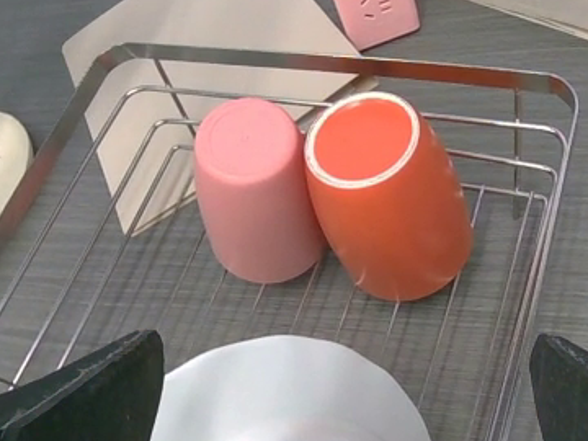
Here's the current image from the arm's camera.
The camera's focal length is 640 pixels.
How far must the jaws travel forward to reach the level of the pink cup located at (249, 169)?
roughly 16.6 centimetres
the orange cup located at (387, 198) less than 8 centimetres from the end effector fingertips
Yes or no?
no
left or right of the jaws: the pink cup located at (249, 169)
left
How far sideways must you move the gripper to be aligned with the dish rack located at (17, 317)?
left: 26.3 centimetres
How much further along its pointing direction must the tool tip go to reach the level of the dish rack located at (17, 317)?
roughly 21.1 centimetres
